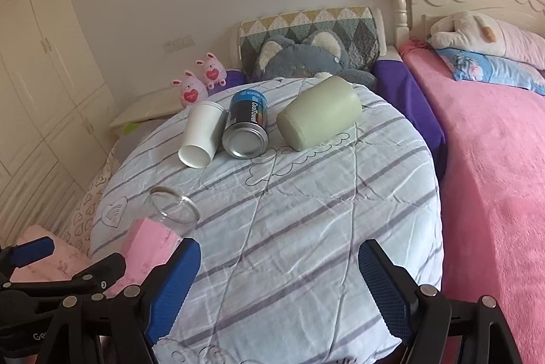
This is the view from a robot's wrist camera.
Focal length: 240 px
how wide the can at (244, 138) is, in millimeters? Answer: About 53 millimeters.
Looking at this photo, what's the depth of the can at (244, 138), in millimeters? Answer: Its depth is about 318 millimeters.
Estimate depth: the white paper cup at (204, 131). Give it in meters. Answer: Depth: 0.336 meters.
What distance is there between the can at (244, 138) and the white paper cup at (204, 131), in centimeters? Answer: About 6.8 centimeters, straight-line.
